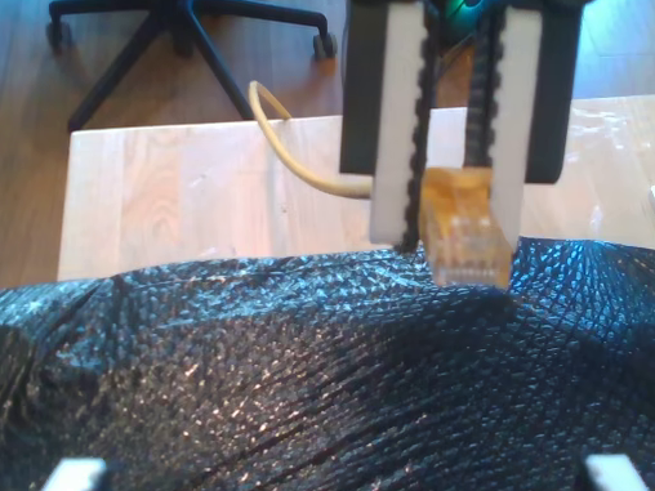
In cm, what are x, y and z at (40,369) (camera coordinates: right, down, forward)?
(-16.2, 7.0, 45.4)

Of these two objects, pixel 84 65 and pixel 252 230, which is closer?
pixel 252 230

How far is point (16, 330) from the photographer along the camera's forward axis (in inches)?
18.48

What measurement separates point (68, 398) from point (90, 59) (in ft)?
4.967

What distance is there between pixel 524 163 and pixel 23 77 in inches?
72.26

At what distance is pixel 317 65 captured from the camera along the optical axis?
182.8cm

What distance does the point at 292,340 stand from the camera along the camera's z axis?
459 mm

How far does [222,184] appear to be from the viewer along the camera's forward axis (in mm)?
644

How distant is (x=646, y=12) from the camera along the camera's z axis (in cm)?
192.7

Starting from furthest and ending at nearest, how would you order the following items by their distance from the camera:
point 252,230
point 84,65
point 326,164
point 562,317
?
point 84,65
point 326,164
point 252,230
point 562,317

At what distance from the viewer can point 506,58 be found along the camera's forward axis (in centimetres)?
13.0

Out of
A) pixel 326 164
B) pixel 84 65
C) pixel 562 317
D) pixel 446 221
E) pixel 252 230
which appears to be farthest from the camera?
pixel 84 65

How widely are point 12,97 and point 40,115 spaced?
0.287 ft

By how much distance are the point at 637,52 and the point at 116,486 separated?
175.0cm

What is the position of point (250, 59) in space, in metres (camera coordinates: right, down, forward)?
(-0.175, -0.425, 1.833)

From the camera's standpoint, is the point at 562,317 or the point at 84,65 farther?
the point at 84,65

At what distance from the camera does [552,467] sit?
1.386 feet

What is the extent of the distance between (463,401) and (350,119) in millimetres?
331

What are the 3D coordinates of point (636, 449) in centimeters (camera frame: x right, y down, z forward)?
(17.0, 11.2, 42.7)

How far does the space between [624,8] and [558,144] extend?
2.011 metres

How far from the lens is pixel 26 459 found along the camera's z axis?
1.411 feet

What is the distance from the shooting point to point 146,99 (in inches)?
69.07
